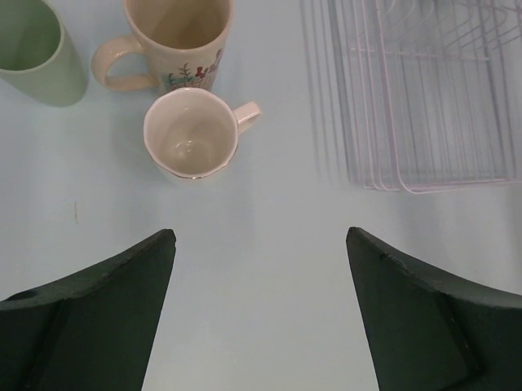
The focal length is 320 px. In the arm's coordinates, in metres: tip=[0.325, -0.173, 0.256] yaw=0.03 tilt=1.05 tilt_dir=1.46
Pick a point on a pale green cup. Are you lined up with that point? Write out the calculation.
Pale green cup: at (31, 72)
Going straight down, the gripper lands at: (214, 243)
Offset right in the picture ~ -0.166 m
Offset up in the picture ~ 0.141 m
Picture right, in the arm's axes = (cos(yaw), sin(yaw)) = (cos(0.03), sin(0.03)) = (1.000, 0.030)
Picture up, in the arm's axes = (-sin(yaw), cos(yaw)) = (-0.030, 1.000)
Move = offset right * picture right + offset up * picture up = -0.166 * (1.000, 0.030) + 0.141 * (-0.030, 1.000) = (-0.170, 0.136) m
Target = tip + move = (0.325, -0.173) + (-0.170, 0.136) = (0.155, -0.037) m
Length of the move = sqrt((-0.170)**2 + 0.136**2) = 0.218 m
Lined up (within 0.02 m)? 0.218 >= 0.02, so no
